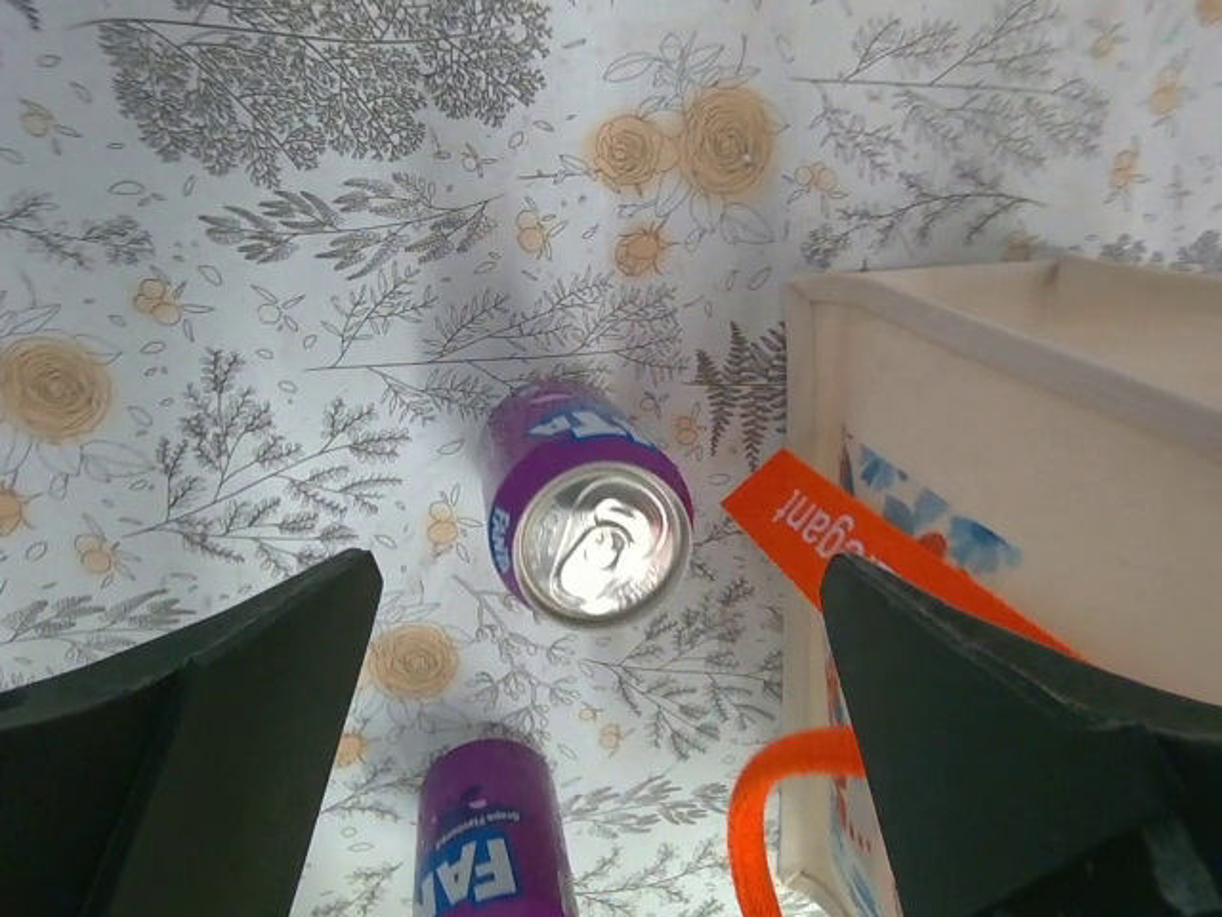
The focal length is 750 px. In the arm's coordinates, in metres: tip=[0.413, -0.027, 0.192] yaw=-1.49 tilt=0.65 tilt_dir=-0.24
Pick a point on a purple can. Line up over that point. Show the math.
Purple can: at (590, 539)
Where the gripper would land: (544, 470)
Error right in the image ≈ 0.012 m
Error up in the image ≈ -0.020 m
Image right, in the arm's axes = (cos(yaw), sin(yaw)) = (cos(-1.49), sin(-1.49)) = (0.081, -0.997)
Image up, in the arm's axes = (-sin(yaw), cos(yaw)) = (0.997, 0.081)
Move = error right × image right + error up × image up = 0.012 × (0.081, -0.997) + (-0.020) × (0.997, 0.081) = (-0.019, -0.014) m
Goal = tip + move = (0.413, -0.027) + (-0.019, -0.014) = (0.394, -0.041) m
Distance to move = √((-0.019)² + (-0.014)²) = 0.024 m
Lined up to begin with (within 0.02 m)? 0.024 ≥ 0.02, so no
